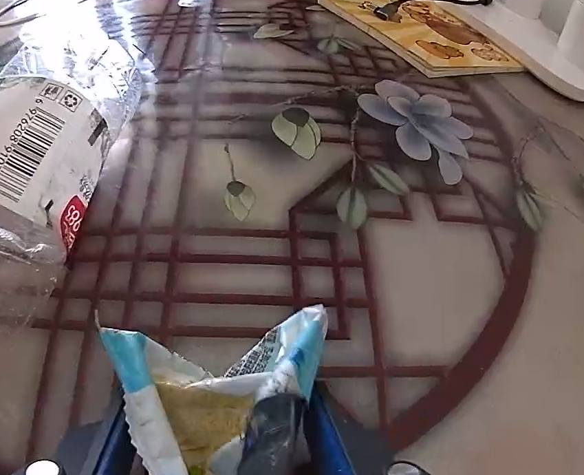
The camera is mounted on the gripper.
Range to point [306, 100]? Give it in inches. Round it.
Answer:
Roughly 10 inches
how far away is the blue-and-white snack wrapper seen at [221, 438] from point [76, 129]
Give it in inches. Round it.
Answer:
Roughly 5 inches
Depth-wise, how much farther is point [380, 173] than the blue-and-white snack wrapper seen at [221, 438]? Give it in inches. Round it.
Answer:
Roughly 5 inches
